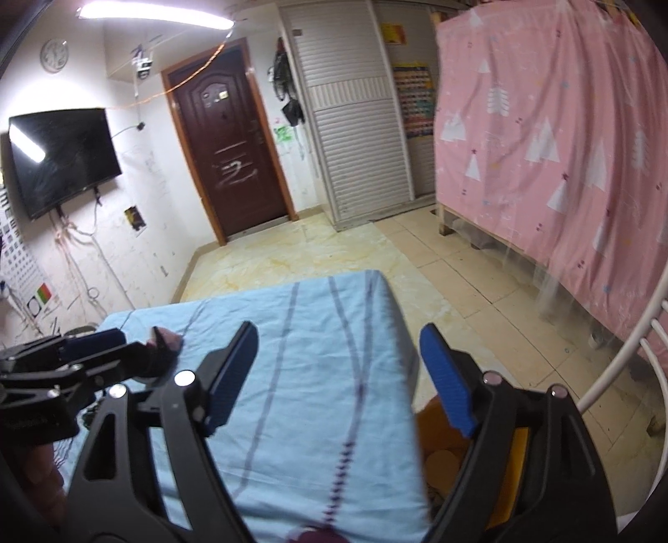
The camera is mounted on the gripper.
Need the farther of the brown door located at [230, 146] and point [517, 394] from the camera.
the brown door located at [230, 146]
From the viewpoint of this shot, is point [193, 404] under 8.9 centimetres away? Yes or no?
yes
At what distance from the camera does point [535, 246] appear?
0.925 metres
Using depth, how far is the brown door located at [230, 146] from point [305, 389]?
2.600 metres
